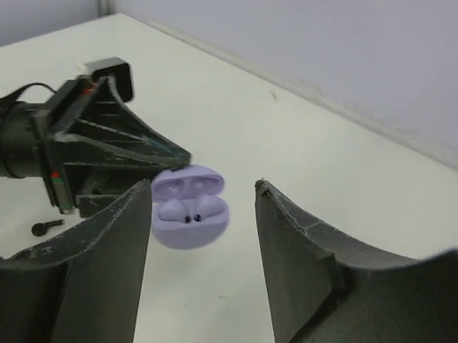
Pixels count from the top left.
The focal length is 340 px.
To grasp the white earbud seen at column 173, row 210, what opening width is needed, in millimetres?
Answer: 17
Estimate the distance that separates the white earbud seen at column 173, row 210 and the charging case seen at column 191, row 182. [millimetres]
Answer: 20
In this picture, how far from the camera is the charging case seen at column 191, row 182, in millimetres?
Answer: 211
